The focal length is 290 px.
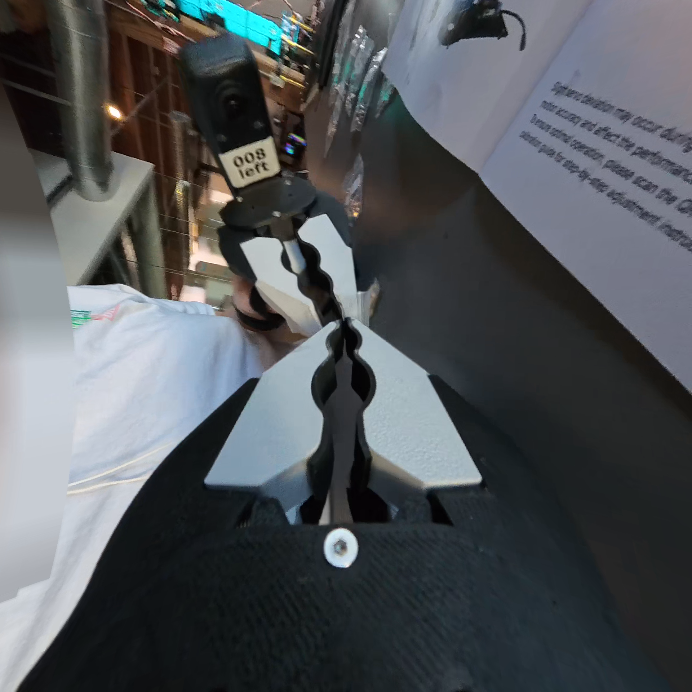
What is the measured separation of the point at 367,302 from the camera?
0.182m

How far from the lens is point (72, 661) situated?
0.136 feet

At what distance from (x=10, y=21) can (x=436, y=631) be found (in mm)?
3738

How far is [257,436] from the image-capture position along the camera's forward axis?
75 millimetres

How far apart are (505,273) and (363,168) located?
208mm

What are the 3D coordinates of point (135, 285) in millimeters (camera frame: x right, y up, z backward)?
(-2951, 851, -4067)

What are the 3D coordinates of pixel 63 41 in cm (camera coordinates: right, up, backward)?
(-209.3, 225.3, -215.2)

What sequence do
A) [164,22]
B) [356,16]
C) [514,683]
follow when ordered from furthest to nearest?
[164,22]
[356,16]
[514,683]

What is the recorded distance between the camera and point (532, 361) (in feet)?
0.292

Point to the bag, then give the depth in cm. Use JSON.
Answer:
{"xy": [365, 301], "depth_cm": 17.6}

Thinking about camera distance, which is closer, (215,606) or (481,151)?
(215,606)

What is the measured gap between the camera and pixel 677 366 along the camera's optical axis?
0.059 meters

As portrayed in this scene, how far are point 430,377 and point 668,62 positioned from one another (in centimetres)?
9.2

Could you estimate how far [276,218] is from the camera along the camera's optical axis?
0.206 m

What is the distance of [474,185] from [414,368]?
86 millimetres

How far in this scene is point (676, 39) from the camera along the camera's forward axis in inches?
2.57

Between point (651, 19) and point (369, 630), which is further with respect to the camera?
point (651, 19)

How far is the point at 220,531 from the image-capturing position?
5.6 cm
